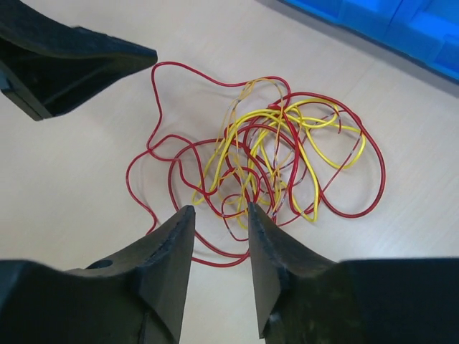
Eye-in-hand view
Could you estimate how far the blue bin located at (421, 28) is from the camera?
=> 0.209 m
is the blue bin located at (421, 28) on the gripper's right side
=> yes
